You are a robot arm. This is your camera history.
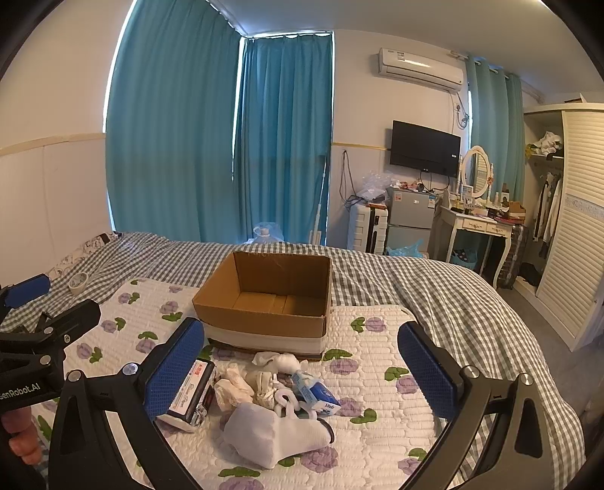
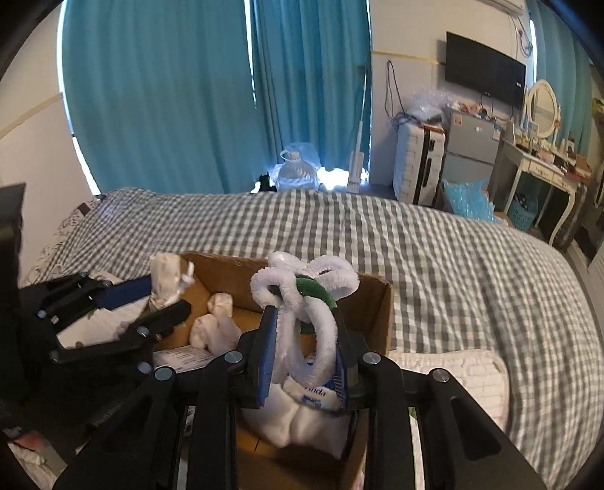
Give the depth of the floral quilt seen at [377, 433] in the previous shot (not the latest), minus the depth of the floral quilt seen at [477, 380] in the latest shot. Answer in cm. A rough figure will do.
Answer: 5 centimeters
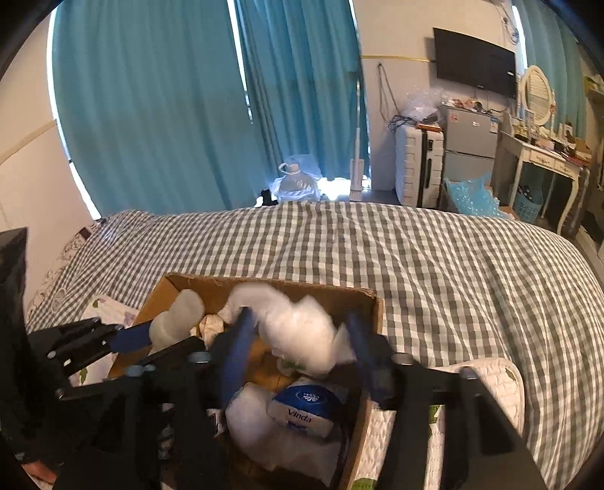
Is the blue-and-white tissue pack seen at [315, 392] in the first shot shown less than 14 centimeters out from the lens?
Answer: no
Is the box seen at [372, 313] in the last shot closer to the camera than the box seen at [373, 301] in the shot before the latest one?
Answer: yes
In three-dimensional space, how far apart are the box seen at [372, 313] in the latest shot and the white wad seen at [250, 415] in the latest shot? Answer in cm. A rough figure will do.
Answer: 13 centimeters
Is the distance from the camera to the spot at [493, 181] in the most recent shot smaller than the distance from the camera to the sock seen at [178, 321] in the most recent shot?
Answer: no
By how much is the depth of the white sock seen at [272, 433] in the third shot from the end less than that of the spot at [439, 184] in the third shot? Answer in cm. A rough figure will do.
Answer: 112 centimeters
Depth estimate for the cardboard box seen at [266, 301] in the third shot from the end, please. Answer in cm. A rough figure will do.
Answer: 52 centimeters
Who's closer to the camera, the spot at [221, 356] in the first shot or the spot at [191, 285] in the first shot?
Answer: the spot at [221, 356] in the first shot
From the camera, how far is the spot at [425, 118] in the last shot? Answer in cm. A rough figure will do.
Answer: 113 centimeters
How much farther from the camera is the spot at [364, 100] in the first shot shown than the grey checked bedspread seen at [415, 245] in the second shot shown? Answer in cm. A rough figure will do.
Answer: 148 centimeters
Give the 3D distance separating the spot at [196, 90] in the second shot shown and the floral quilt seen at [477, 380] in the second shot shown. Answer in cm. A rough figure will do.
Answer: 159 centimeters
